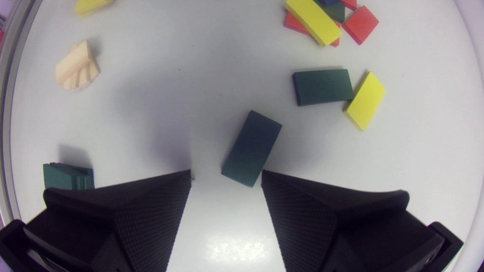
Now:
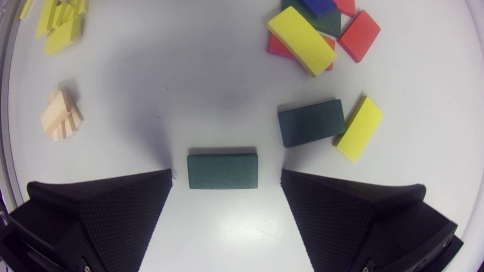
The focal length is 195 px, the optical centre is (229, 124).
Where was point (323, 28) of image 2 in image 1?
[330, 13]
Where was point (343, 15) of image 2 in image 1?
[346, 7]
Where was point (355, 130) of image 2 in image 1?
[362, 99]
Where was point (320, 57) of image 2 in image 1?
[328, 31]
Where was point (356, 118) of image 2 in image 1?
[362, 88]
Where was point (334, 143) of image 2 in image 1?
[344, 109]
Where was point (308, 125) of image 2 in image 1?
[320, 86]
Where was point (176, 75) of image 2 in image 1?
[202, 36]
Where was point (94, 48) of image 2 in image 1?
[125, 11]
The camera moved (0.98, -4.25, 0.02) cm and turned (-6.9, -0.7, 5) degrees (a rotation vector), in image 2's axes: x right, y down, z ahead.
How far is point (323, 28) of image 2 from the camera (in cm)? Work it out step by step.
Same point in image 1: (330, 13)
Lens distortion: too large to triangulate
Depth by eye ≈ 10.2 cm
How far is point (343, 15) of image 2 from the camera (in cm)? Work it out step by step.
Same point in image 1: (346, 7)
Lens distortion: too large to triangulate
Depth by eye ≈ 10.5 cm
